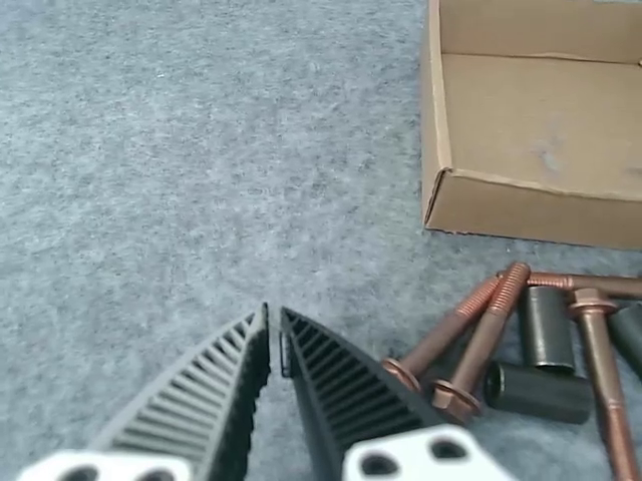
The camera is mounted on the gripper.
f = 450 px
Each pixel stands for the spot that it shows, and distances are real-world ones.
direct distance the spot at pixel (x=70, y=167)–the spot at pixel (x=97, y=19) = 16 cm.
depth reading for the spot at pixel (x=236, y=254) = 21 cm.
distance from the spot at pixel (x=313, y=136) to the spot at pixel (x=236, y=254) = 9 cm.
